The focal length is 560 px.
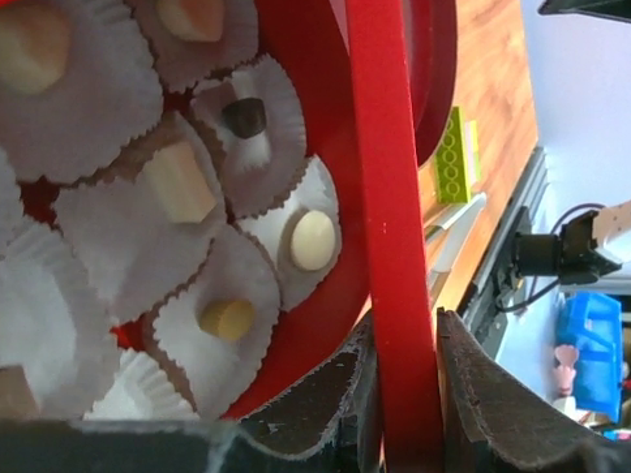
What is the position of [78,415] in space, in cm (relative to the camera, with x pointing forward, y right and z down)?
(23.3, -9.0, 6.9)

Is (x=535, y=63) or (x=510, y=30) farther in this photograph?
(x=535, y=63)

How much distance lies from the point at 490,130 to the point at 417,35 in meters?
0.24

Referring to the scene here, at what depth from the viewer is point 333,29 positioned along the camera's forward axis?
1.023 feet

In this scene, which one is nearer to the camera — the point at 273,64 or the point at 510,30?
the point at 273,64

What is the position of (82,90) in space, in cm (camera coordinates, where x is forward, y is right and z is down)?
(23.5, -8.7, -5.6)

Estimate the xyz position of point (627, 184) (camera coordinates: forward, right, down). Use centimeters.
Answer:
(96.4, 57.6, -9.9)

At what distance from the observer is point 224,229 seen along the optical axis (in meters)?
0.30

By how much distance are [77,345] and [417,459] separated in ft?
0.55

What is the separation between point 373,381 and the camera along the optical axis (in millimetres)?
100

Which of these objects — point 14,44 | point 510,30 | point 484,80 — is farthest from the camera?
point 510,30

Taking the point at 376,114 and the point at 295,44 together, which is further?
the point at 295,44

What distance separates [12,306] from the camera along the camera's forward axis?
215 millimetres

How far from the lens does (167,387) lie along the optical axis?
10.36 inches

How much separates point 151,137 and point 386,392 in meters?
0.19

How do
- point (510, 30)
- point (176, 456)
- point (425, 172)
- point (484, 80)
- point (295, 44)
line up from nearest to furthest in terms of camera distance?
point (176, 456) < point (295, 44) < point (425, 172) < point (484, 80) < point (510, 30)

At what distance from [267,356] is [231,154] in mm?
108

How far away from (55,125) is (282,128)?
135mm

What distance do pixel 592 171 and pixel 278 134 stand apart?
848 mm

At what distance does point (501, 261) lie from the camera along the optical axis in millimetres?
747

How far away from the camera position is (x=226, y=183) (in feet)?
0.98

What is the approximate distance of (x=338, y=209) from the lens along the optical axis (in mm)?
370

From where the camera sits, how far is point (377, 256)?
0.378 ft
